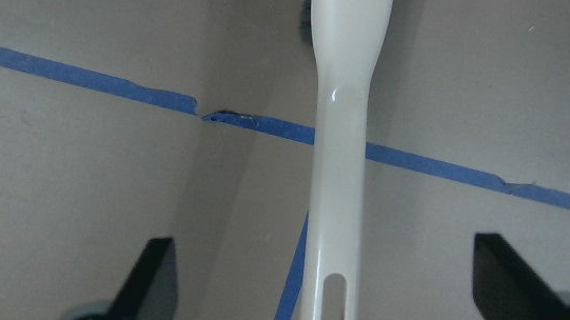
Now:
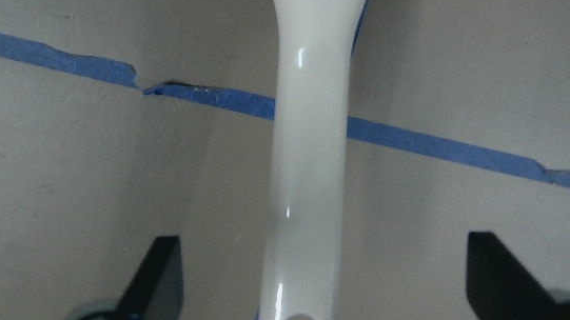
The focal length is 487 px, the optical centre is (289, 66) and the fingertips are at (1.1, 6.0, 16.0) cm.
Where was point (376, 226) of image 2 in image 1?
[376, 227]
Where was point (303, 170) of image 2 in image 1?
[333, 182]
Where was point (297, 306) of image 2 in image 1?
[332, 273]
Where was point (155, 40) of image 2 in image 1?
[213, 79]
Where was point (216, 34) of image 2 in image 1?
[259, 75]
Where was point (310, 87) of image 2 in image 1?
[340, 118]
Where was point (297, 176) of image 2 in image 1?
[329, 187]
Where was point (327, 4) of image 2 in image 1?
[353, 57]
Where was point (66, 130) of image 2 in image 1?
[139, 146]
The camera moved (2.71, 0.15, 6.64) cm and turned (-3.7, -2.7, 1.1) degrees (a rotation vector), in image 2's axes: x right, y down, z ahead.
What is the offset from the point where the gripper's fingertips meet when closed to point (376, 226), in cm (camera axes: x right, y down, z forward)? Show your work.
Match in image 1: (376, 227)
Lens distortion: small
Without the rotation = (376, 227) rotated by (3.7, 2.7, -1.1) degrees = (401, 192)
Shift in y = 192 - 226 = -34 px
Pixels from centre = 192 - 66 = 126 px
Depth = (focal length * move down - pixels from centre * move ahead) / shift = (487 * 0.15 - 126 * 6.64) / (-34) = (73.05 - 836.64) / (-34) = -763.59 / (-34) = 22.5 cm
Right of the camera = (x - centre x) * depth / focal length = (376 - 289) * 22.5 / 487 = 4.0 cm
Down from the camera = (y - centre y) * depth / focal length = (226 - 66) * 22.5 / 487 = 7.4 cm
Offset = (right, down, depth) - fingertips = (4.0, 7.4, 22.5) - (1.1, 6.0, 16.0) = (2.9, 1.4, 6.5) cm
Would closing now pinch that exact spot? no
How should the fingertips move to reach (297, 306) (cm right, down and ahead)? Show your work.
Match in image 1: (332, 273)
Lens distortion: small
Without the rotation = (332, 273) rotated by (3.7, 2.7, -1.1) degrees = (357, 237)
Shift in y = 237 - 306 = -69 px
Pixels from centre = 237 - 66 = 171 px
Depth = (focal length * move down - pixels from centre * move ahead) / shift = (487 * 0.15 - 171 * 6.64) / (-69) = (73.05 - 1135.44) / (-69) = -1062.39 / (-69) = 15.4 cm
Right of the camera = (x - centre x) * depth / focal length = (297 - 289) * 15.4 / 487 = 0.3 cm
Down from the camera = (y - centre y) * depth / focal length = (306 - 66) * 15.4 / 487 = 7.6 cm
Offset = (right, down, depth) - fingertips = (0.3, 7.6, 15.4) - (1.1, 6.0, 16.0) = (-0.8, 1.6, -0.6) cm
Would closing now pinch that exact spot? maybe
